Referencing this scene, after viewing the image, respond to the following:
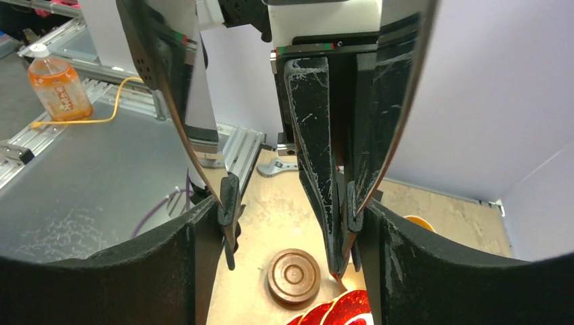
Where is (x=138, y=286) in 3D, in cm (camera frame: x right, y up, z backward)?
(-3.4, -2.6, -6.4)

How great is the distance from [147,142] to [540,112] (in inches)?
38.40

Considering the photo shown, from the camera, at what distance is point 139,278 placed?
6.5cm

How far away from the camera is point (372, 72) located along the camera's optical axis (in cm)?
14.3

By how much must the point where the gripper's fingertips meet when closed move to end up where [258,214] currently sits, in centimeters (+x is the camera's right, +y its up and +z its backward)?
(-8.0, -9.9, -56.7)

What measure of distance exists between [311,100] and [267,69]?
2.035 feet

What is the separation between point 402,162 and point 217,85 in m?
0.563

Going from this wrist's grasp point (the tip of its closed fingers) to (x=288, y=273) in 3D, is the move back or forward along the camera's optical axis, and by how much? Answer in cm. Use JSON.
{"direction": "forward", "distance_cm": 45.5}

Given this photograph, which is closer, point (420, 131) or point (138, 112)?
point (420, 131)

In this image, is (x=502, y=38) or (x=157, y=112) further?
(x=157, y=112)

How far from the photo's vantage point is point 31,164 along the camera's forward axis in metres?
0.709

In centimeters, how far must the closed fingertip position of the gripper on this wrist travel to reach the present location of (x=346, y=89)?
6.3

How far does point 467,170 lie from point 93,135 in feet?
3.420

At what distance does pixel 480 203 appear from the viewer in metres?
0.857

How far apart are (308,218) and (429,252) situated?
0.665 meters

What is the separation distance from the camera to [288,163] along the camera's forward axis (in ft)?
2.707

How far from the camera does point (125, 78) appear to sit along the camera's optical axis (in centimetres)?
94.6

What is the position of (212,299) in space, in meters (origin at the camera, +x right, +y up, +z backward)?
(-0.157, -0.261, -0.577)

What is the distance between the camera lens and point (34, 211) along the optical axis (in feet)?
2.081

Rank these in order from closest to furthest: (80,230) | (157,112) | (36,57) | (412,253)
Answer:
1. (412,253)
2. (80,230)
3. (36,57)
4. (157,112)

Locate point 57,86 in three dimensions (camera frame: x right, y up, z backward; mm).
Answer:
(-574, 198, -708)

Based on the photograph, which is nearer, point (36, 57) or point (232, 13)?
point (232, 13)

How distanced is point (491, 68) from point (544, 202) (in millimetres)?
383

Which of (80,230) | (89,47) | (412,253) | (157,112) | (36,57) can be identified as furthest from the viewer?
(89,47)

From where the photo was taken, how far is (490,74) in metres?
0.626

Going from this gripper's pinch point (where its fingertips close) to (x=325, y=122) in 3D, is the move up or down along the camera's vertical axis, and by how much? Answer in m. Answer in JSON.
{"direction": "up", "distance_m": 0.039}

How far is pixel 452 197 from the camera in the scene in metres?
0.849
